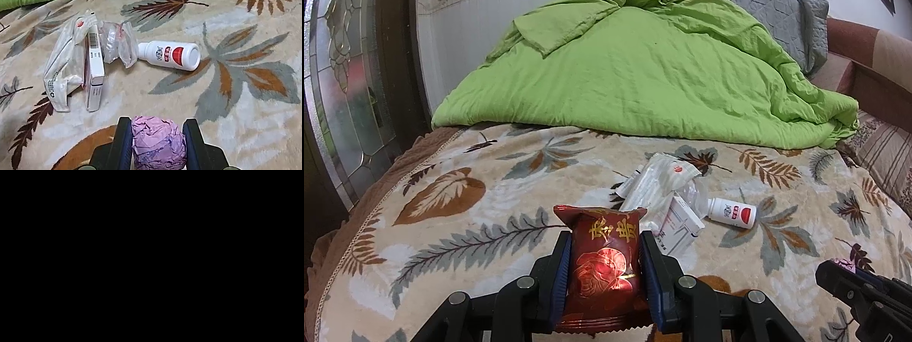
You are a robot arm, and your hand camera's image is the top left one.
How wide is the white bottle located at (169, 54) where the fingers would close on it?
1.2 inches

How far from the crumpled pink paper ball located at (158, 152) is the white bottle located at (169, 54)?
6.8 inches

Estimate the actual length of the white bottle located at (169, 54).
2.9 inches

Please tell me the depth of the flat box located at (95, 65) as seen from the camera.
10.1 inches

